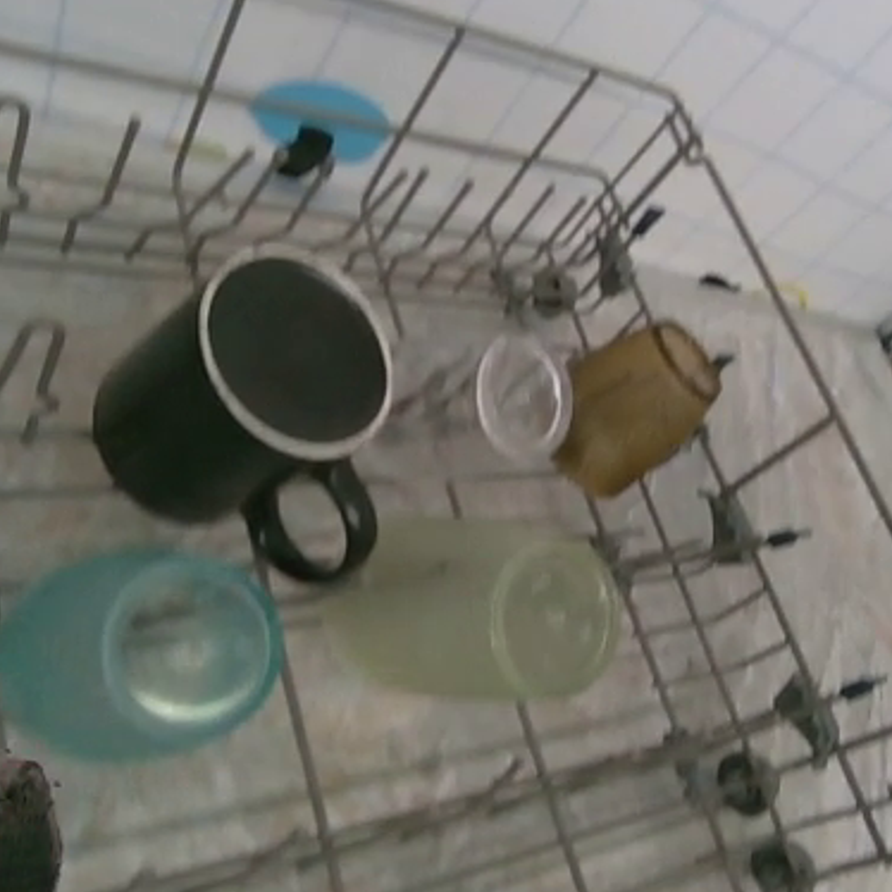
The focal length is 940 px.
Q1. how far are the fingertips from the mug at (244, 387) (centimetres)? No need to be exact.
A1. My estimate: 25 cm.

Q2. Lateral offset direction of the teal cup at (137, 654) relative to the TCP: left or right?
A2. Left, I think.

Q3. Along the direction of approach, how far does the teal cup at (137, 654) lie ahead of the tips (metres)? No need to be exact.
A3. The teal cup at (137, 654) is 0.16 m ahead.

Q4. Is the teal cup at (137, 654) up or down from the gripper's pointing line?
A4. Shift down.

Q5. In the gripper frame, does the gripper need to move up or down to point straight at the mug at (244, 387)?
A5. The gripper should go down.

